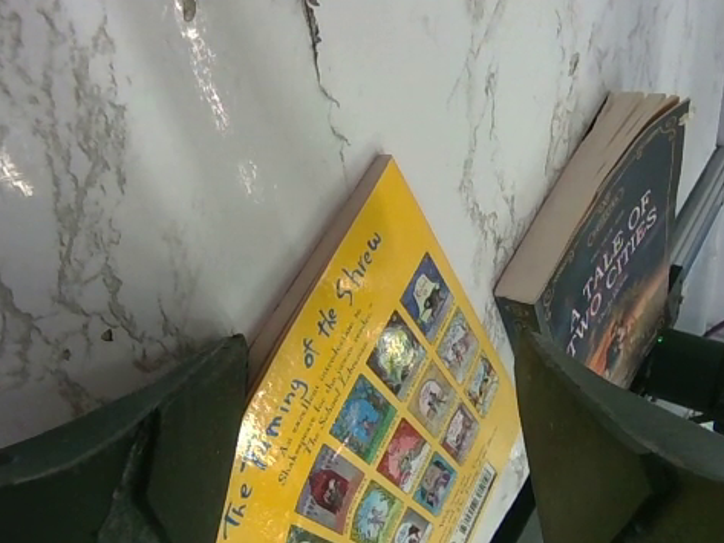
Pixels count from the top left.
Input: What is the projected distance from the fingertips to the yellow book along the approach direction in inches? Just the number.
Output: 0.4
